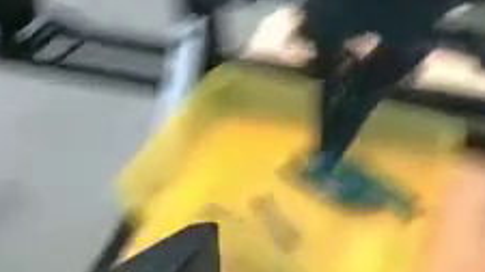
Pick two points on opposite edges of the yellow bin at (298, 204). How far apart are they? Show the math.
Actual size ≈ 26.2 cm
Opposite edges: (141, 146), (433, 223)
Size in pixels = √((433 − 141)² + (223 − 146)²) = 302 px
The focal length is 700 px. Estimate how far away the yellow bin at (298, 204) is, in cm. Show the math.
Depth = focal length × actual size ÷ size in pixels = 700 × 26.2 ÷ 302 = 60.7 cm
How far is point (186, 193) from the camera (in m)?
0.65
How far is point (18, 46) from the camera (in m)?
0.77
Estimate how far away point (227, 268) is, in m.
0.59
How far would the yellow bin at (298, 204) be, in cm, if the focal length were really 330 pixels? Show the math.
Depth = focal length × actual size ÷ size in pixels = 330 × 26.2 ÷ 302 = 28.6 cm
